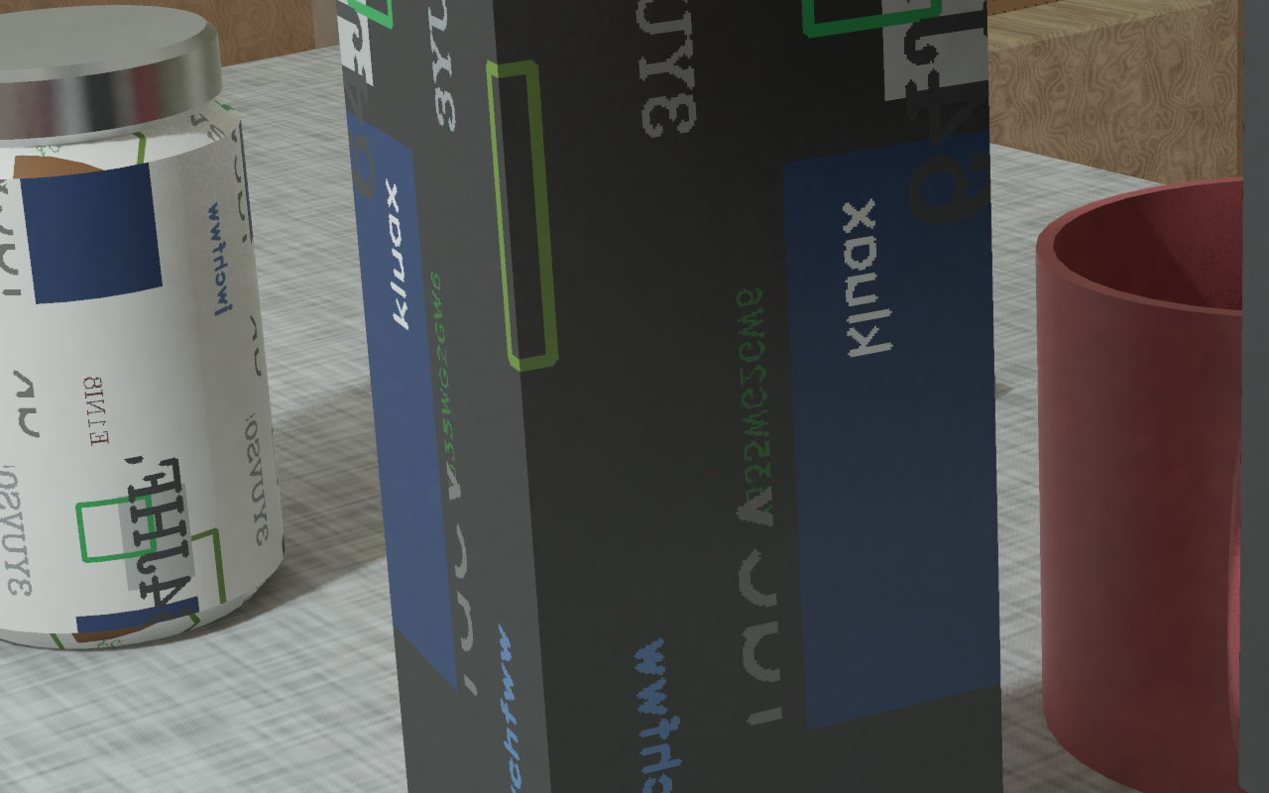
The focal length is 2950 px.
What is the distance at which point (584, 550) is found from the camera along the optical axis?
404 millimetres

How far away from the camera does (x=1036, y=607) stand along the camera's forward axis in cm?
59.0

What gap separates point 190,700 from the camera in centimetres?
57.0

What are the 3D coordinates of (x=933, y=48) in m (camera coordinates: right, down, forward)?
(0.041, -0.048, 0.404)

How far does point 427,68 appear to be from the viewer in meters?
0.406

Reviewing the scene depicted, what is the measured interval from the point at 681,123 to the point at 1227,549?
14.4 cm

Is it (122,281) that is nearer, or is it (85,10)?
(122,281)

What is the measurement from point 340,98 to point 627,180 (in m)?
0.696

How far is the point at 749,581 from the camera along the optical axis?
16.36 inches

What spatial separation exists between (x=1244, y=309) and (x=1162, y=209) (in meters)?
0.235

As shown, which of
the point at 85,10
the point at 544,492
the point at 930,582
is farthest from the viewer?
the point at 85,10

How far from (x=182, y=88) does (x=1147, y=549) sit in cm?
21.0

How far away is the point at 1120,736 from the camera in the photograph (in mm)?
510

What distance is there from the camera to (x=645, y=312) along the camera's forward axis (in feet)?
1.305

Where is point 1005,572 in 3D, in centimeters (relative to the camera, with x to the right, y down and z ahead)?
(7.7, 3.6, 60.8)

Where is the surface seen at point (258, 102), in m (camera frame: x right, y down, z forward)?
(-0.137, -0.107, 1.076)

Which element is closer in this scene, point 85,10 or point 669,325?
point 669,325

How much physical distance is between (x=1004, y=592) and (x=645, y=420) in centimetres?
21.2

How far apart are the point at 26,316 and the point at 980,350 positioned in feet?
0.734

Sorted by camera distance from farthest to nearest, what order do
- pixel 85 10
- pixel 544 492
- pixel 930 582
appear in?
pixel 85 10
pixel 930 582
pixel 544 492

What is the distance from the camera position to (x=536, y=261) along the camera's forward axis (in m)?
0.389

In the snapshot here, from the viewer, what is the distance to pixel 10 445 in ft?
1.900
